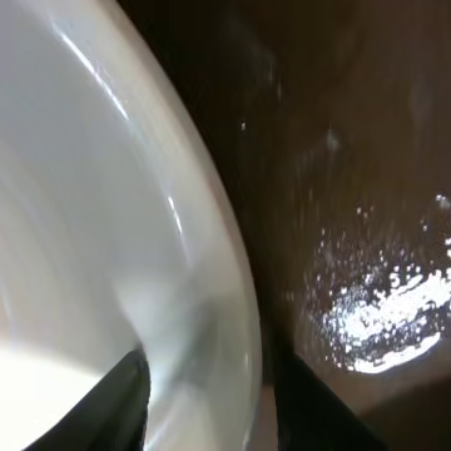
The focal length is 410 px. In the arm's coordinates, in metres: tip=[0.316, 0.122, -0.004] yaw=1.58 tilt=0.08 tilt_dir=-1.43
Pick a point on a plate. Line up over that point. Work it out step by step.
Plate: at (0, 188)
Where the gripper would land: (208, 371)
Gap right in the picture ≈ -0.044 m
Gap up in the picture ≈ 0.042 m
Picture right, in the arm's axes = (cos(yaw), sin(yaw)) = (cos(1.58), sin(1.58)) = (-0.009, 1.000)
Picture up, in the arm's axes = (-sin(yaw), cos(yaw)) = (-1.000, -0.009)
Move = gap right · picture right + gap up · picture up = -0.044 · (-0.009, 1.000) + 0.042 · (-1.000, -0.009) = (-0.042, -0.044) m
Goal = tip + move = (0.316, 0.122) + (-0.042, -0.044) = (0.274, 0.078) m
Length of the move = √((-0.042)² + (-0.044)²) = 0.061 m
Lined up before moving (within 0.02 m)? 0.061 ≥ 0.02, so no
